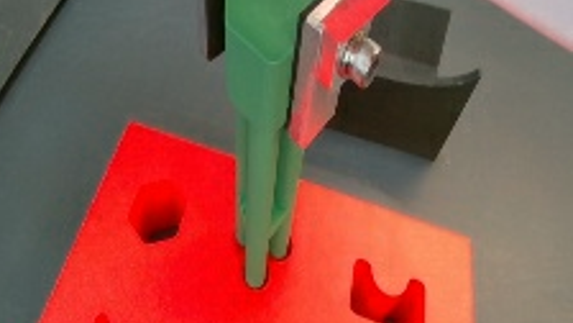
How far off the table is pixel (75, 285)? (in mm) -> Its height is 49 millimetres.
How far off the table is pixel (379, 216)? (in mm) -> Its height is 49 millimetres.
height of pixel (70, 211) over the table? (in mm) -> Its height is 0 millimetres.
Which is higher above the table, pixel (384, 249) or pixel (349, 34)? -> Pixel (349, 34) is higher.
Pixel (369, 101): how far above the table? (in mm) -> Its height is 34 millimetres.
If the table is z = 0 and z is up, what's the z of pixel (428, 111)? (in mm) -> Its height is 41 millimetres.
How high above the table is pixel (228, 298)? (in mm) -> Its height is 49 millimetres.
